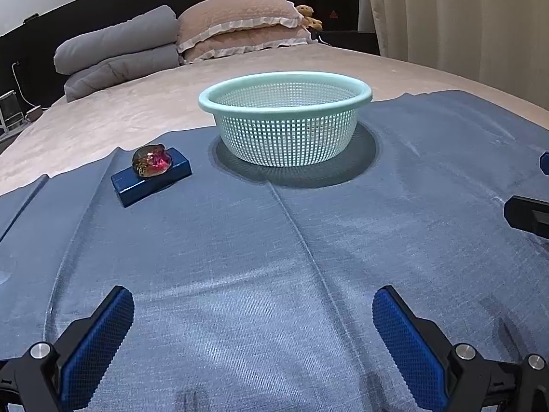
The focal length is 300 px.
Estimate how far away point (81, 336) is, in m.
0.072
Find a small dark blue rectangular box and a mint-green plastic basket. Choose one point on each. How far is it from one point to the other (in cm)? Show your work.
Small dark blue rectangular box: at (132, 188), depth ≈ 30.9 cm
Mint-green plastic basket: at (275, 118), depth ≈ 26.1 cm
Offset in the image plane ≈ 16.3 cm
Depth offset = 30.9 - 26.1 = 4.8 cm
Distance = √(offset in the image plane² + depth offset²) = √(16.3² + 4.8²) = 17.0 cm
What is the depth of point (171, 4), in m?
1.408
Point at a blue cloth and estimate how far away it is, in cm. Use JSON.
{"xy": [253, 390], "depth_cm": 14.2}
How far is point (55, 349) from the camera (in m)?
0.063
